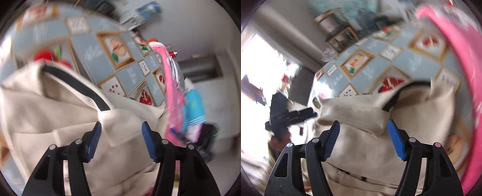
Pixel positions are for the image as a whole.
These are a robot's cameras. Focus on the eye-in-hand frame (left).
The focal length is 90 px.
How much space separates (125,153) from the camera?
195 millimetres

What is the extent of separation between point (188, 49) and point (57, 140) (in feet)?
8.71

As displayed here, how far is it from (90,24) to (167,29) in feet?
6.25

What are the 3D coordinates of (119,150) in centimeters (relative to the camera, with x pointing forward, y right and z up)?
(18.5, -0.2, -10.9)

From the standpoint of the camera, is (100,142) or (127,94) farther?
(127,94)

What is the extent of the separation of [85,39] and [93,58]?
58 millimetres

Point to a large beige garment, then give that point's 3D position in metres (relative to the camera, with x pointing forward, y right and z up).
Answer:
(63,114), at (0.113, -0.082, -0.019)

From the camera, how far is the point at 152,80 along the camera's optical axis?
37.0 centimetres

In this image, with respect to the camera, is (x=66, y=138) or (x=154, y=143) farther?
(x=66, y=138)

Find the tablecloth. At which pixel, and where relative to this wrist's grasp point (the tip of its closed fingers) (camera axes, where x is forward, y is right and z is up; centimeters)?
(90, 50), offset (5.3, -6.9, 15.4)

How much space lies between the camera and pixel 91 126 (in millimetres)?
136

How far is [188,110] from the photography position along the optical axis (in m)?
0.85

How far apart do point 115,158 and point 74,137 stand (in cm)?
10.9

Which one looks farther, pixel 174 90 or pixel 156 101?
pixel 174 90

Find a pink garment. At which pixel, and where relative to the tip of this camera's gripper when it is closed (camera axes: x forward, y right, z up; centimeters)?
[171,84], offset (39.0, 33.1, 14.1)

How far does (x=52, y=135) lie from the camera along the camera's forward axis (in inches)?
3.73

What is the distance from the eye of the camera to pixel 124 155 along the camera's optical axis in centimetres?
19.1

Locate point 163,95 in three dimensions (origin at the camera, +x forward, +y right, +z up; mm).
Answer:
(409, 206, 26)

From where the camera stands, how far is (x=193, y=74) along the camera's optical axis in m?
1.85

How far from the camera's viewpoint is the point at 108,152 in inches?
6.47
